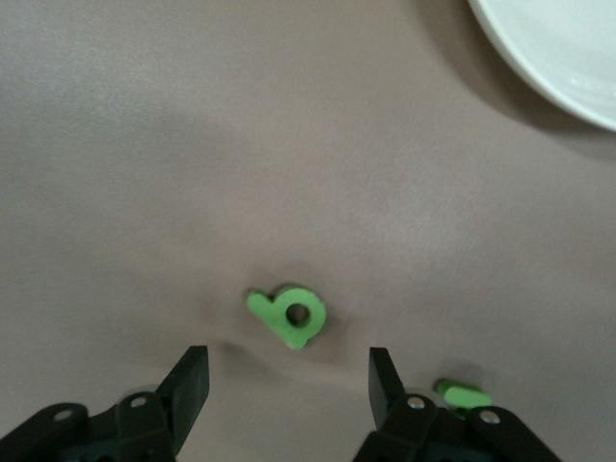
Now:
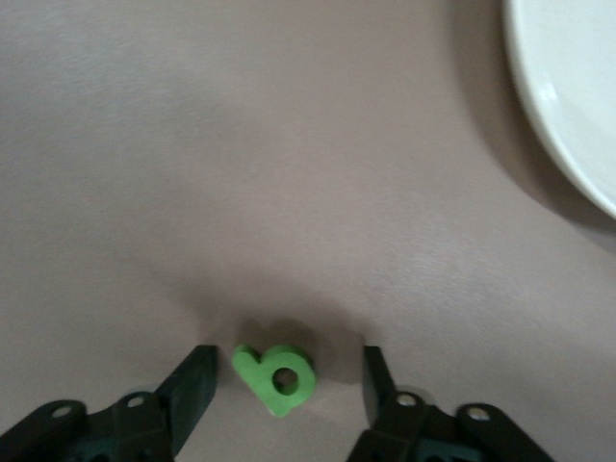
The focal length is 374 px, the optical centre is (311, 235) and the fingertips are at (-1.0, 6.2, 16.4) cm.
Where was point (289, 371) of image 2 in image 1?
[300, 305]
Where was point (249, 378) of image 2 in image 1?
[265, 317]
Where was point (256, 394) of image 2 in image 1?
[273, 330]
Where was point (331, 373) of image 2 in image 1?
[339, 310]
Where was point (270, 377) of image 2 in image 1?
[284, 314]
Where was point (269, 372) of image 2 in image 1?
[283, 310]
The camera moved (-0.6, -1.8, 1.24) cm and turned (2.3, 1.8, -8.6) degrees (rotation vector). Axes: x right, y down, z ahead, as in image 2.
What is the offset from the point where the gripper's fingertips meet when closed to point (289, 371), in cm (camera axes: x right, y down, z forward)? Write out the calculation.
Same point in image 1: (300, 305)
Lens distortion: small
Without the rotation = (300, 305) rotated by (-2.3, -1.8, 8.6) degrees = (277, 317)
Disparity in y = 317 - 371 = -54 px
Pixels from centre = 317 - 235 = 82 px
Depth = (focal length × move down - pixels from centre × move ahead) / disparity = (374 × (-1.8) - 82 × 1.24) / (-54) = (-673.2 - 101.68) / (-54) = -774.88 / (-54) = 14.3 cm
Right of the camera = (x - centre x) × depth / focal length = (289 - 311) × 14.3 / 374 = -0.8 cm
Down from the camera = (y - centre y) × depth / focal length = (371 - 235) × 14.3 / 374 = 5.2 cm
From the fingertips = (right, down, depth) - fingertips = (-0.8, 5.2, 14.3) - (-1.0, 6.2, 16.4) = (0.2, -1.0, -2.1) cm
If I closed now, would that point be between the fingertips? maybe
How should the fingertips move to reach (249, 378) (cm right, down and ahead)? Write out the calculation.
Same point in image 1: (265, 317)
Lens distortion: small
Without the rotation = (265, 317) rotated by (-2.3, -1.8, 8.6) degrees = (240, 324)
Disparity in y = 324 - 378 = -54 px
Pixels from centre = 324 - 235 = 89 px
Depth = (focal length × move down - pixels from centre × move ahead) / disparity = (374 × (-1.8) - 89 × 1.24) / (-54) = (-673.2 - 110.36) / (-54) = -783.56 / (-54) = 14.5 cm
Right of the camera = (x - centre x) × depth / focal length = (249 - 311) × 14.5 / 374 = -2.4 cm
Down from the camera = (y - centre y) × depth / focal length = (378 - 235) × 14.5 / 374 = 5.5 cm
From the fingertips = (right, down, depth) - fingertips = (-2.4, 5.5, 14.5) - (-1.0, 6.2, 16.4) = (-1.4, -0.7, -1.9) cm
If I closed now, would that point be between the fingertips? yes
